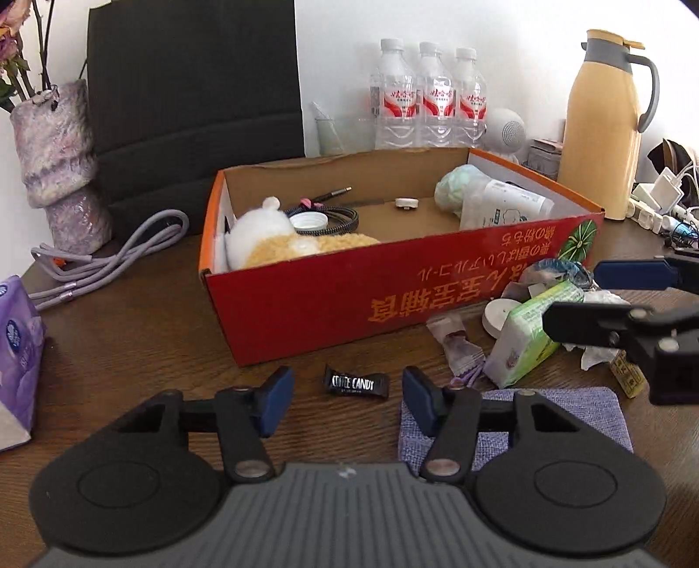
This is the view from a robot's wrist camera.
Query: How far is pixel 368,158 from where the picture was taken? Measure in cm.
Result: Approx. 36.2cm
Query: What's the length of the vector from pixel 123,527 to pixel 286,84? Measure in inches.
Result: Approx. 14.6in
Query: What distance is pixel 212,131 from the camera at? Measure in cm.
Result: Approx. 30.7cm
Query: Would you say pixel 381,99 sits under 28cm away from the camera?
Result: No
